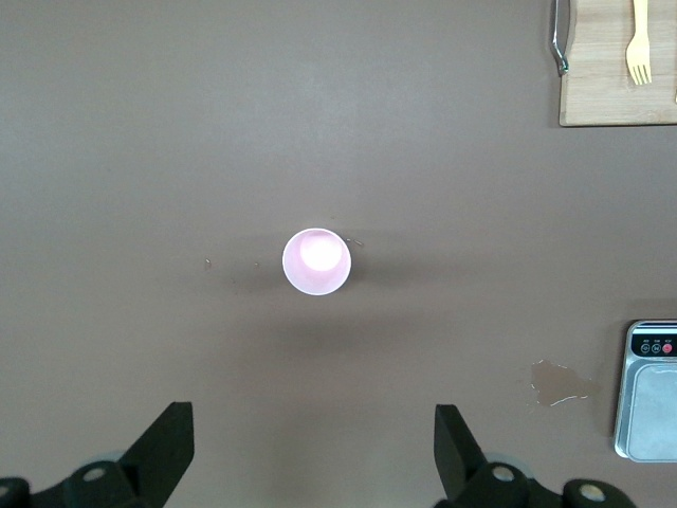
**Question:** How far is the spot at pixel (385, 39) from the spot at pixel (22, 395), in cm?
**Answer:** That's roughly 68.5 centimetres.

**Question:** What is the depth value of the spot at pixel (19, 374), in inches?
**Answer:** 22.4 inches, roughly.

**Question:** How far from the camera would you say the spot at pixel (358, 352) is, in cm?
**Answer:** That's 56.6 centimetres.

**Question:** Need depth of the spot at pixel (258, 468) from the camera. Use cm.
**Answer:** The depth is 59.8 centimetres.

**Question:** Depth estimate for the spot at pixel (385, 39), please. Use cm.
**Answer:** The camera is 49.0 centimetres from the spot at pixel (385, 39).

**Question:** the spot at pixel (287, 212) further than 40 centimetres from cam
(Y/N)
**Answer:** Y

